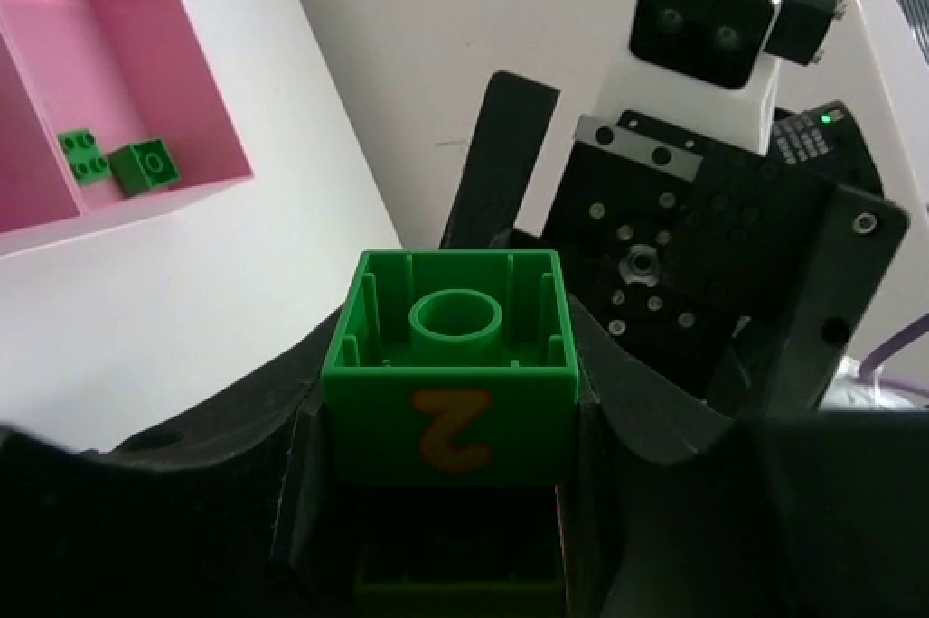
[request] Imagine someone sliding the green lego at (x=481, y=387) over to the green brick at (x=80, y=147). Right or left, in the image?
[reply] left
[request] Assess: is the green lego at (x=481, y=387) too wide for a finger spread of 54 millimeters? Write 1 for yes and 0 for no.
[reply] 0
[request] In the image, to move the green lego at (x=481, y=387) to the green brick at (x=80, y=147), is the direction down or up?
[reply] up
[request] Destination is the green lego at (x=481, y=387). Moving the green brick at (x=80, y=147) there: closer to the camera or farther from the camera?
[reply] closer
